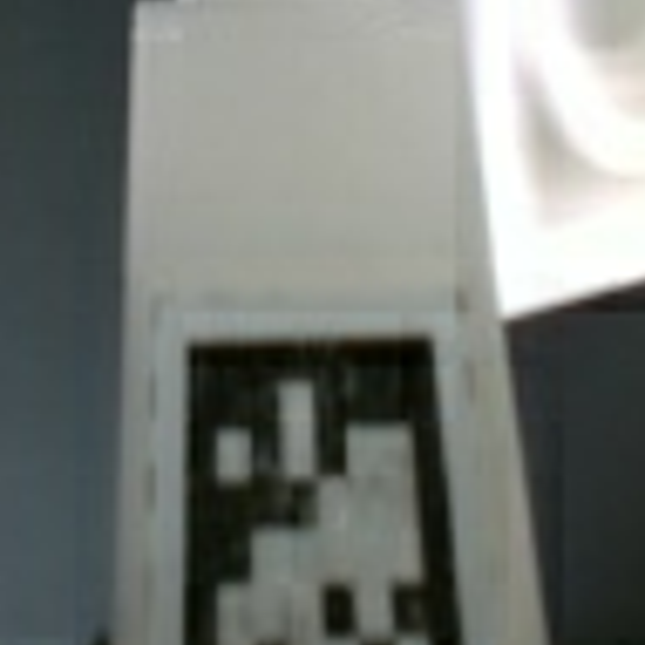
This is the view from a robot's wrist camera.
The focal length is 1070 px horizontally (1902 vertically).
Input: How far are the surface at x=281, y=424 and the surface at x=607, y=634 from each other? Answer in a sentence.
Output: The segment joining the surface at x=281, y=424 and the surface at x=607, y=634 has a length of 145 mm.
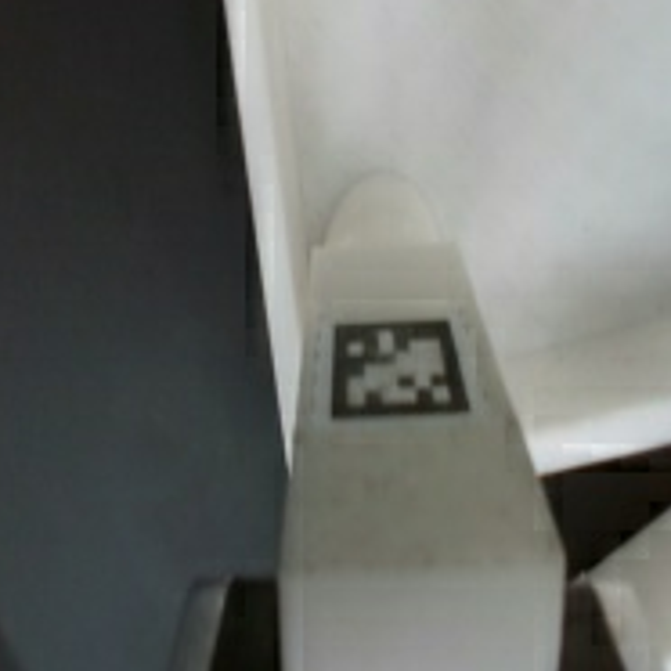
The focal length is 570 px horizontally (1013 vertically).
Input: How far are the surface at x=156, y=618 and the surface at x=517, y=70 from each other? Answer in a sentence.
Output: The segment joining the surface at x=156, y=618 and the surface at x=517, y=70 has a length of 145 mm.
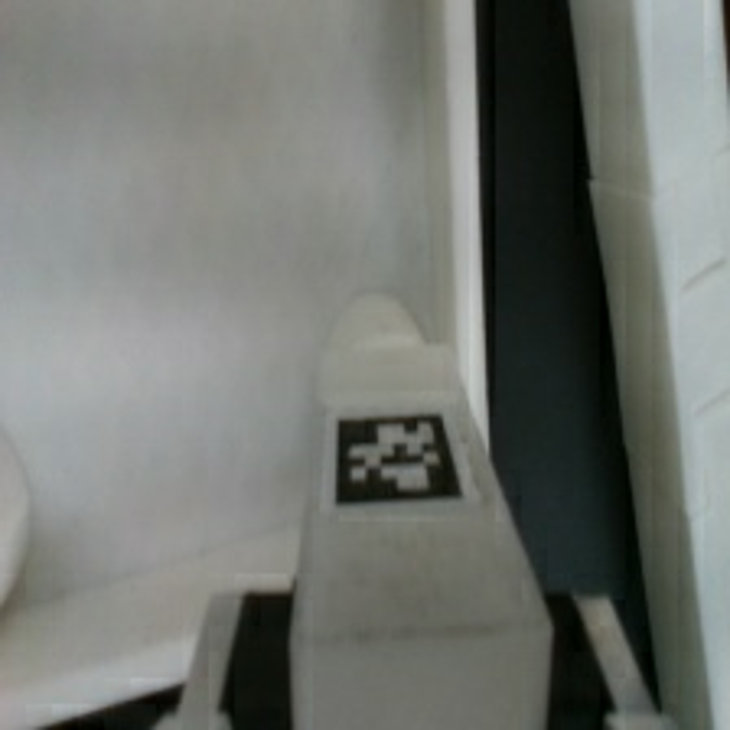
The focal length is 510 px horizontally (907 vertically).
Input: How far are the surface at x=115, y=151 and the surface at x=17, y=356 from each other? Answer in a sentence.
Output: The segment joining the surface at x=115, y=151 and the surface at x=17, y=356 has a length of 42 mm.
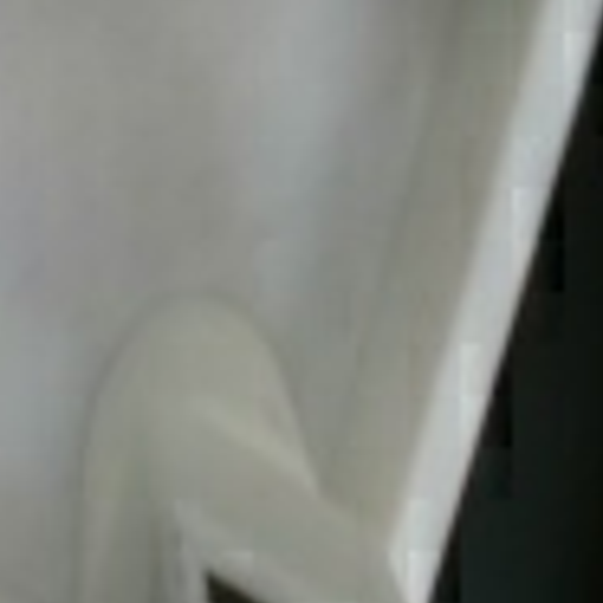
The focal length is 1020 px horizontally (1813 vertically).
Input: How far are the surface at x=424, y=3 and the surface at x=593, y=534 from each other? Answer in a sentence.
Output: The segment joining the surface at x=424, y=3 and the surface at x=593, y=534 has a length of 58 mm.
